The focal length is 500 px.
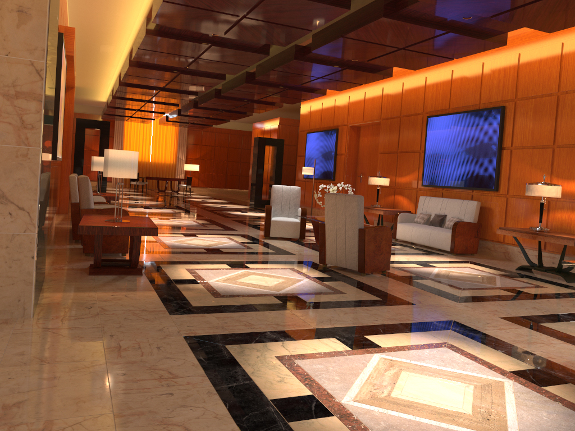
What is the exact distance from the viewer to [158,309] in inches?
155

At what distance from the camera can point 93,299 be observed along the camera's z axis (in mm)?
4072

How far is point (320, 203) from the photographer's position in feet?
25.3

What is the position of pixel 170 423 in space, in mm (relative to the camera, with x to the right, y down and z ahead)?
(-510, 995, 2167)

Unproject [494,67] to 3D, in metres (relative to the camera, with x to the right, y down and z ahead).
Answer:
(3.63, -2.25, 8.70)

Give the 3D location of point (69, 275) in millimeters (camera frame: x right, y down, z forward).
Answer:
(-2148, 787, 4911)

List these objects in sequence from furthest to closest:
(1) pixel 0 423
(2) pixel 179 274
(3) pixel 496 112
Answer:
(3) pixel 496 112
(2) pixel 179 274
(1) pixel 0 423

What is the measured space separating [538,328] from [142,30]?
750 cm

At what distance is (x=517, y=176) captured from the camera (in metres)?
8.14

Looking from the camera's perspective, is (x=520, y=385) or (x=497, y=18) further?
(x=497, y=18)

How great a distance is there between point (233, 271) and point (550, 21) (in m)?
4.97

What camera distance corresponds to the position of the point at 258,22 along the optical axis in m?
7.04

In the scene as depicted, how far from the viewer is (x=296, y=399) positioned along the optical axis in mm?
2489

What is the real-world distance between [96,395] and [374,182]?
8.80 metres

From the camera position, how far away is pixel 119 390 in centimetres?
246

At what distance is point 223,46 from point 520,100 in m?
5.06

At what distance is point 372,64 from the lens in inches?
372

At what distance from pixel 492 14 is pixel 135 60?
7.51 m

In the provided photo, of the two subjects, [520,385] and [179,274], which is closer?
[520,385]

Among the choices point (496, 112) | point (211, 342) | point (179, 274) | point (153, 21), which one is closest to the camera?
point (211, 342)

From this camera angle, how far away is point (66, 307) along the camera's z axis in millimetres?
3812

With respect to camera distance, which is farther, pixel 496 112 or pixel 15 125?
pixel 496 112

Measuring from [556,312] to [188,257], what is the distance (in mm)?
4182
